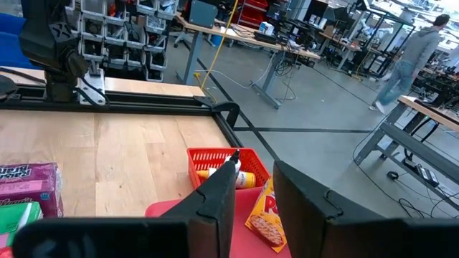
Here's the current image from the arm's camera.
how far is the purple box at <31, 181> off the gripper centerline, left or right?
Left by 0.205 metres.
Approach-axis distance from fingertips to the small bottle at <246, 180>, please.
0.299 metres.
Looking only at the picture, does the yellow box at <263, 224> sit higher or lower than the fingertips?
Lower.
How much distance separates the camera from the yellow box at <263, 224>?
0.382 metres.
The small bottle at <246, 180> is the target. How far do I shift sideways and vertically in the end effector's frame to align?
Right by 0.020 metres / down by 0.198 metres.
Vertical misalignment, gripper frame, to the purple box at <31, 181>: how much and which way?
Down by 0.070 metres.
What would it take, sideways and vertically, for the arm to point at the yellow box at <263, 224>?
Right by 0.043 metres / down by 0.224 metres.
